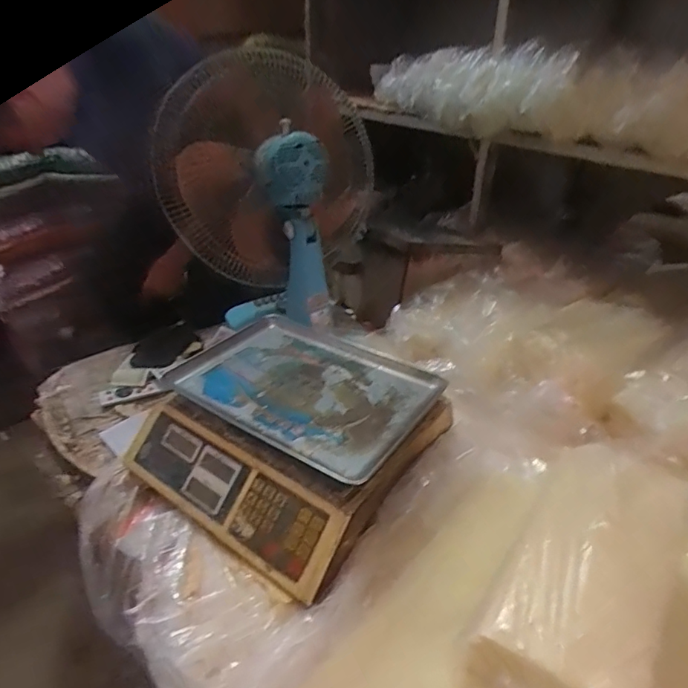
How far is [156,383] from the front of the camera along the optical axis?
84.9 centimetres

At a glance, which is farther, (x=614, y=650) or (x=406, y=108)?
(x=406, y=108)

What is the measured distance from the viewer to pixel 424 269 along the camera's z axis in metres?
0.97

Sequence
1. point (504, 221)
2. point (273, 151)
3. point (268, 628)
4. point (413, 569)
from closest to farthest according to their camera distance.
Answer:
point (268, 628)
point (413, 569)
point (273, 151)
point (504, 221)

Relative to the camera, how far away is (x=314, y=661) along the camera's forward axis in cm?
45.5

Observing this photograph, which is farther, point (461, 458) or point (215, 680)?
point (461, 458)

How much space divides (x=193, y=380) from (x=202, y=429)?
9.3cm

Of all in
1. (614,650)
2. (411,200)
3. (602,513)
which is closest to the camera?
(614,650)

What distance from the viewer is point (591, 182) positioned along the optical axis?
1.41 m

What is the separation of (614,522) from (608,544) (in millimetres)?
23

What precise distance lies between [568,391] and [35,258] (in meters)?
1.49

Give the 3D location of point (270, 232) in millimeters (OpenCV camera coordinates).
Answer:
(-140, -210, 914)

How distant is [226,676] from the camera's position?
449 millimetres

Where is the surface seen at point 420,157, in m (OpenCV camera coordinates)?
(0.227, -0.554, 1.439)

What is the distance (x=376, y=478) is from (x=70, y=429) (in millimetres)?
541

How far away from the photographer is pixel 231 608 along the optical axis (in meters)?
0.50

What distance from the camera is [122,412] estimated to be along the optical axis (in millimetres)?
811

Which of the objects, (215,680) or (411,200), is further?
(411,200)

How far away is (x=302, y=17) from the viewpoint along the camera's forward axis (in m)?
1.44

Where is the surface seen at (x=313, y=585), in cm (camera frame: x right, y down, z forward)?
(-3.2, 24.9, 49.9)

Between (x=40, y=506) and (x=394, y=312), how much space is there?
111.3 cm

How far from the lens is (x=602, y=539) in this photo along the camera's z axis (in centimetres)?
41.0

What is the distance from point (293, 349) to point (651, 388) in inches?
19.41
